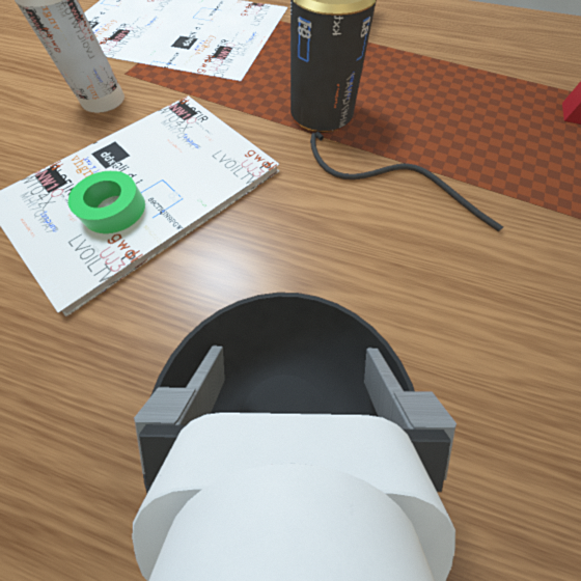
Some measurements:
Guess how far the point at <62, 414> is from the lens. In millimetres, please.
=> 200 mm.
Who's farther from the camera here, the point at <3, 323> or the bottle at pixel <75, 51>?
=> The bottle at pixel <75, 51>.
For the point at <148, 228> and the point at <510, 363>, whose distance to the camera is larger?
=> The point at <148, 228>.
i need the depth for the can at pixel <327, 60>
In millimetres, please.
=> 262 mm.
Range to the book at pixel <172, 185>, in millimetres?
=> 281 mm.
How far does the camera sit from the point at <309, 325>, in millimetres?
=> 200 mm.
